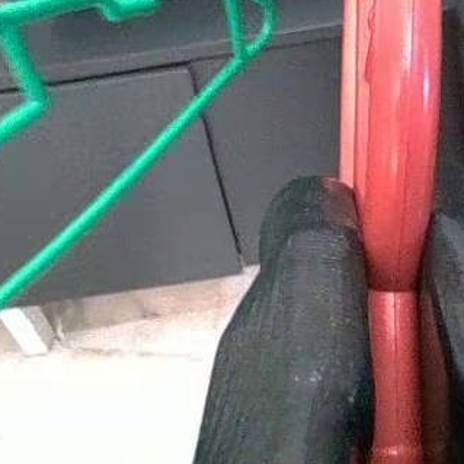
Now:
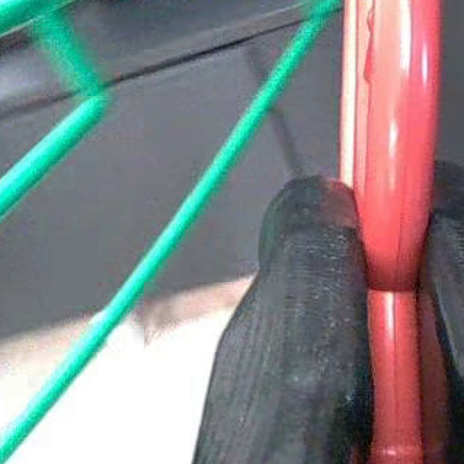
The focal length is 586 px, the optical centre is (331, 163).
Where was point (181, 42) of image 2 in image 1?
[125, 57]
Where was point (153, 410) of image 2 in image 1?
[48, 412]
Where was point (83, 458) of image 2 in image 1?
out of view
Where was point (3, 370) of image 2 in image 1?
out of view
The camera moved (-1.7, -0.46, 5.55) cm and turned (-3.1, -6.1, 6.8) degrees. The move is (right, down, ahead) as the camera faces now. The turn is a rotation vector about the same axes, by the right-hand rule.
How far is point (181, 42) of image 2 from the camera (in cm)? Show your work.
Match in image 1: (125, 57)
Lens distortion: small
Corrected for the turn = (125, 57) rotated by (3.1, 6.1, -6.8) degrees = (178, 49)
Parallax in y = 49 - 42 = 7 px, too small to triangulate
Estimated depth ≈ 53.6 cm
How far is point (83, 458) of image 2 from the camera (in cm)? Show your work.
Match in image 1: out of view, so can't triangulate
Estimated depth ≈ 87.3 cm
